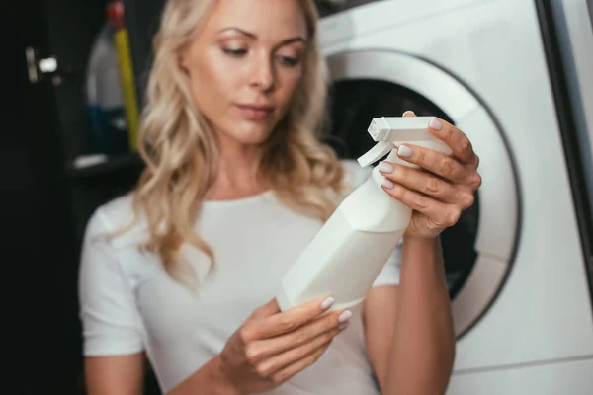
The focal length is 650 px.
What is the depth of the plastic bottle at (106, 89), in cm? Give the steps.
Opposite edges: (105, 23), (121, 153)
Actual size ≈ 24.0 cm
Size in the image = √((121 − 105)² + (153 − 23)²) = 131 px
Distance = focal length × actual size / size in the image = 650 × 24.0 / 131 = 119.1 cm
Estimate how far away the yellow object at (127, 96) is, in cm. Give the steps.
Opposite edges: (119, 27), (136, 150)
Actual size ≈ 21.8 cm
Size in the image = √((136 − 119)² + (150 − 27)²) = 124 px
Distance = focal length × actual size / size in the image = 650 × 21.8 / 124 = 114.3 cm
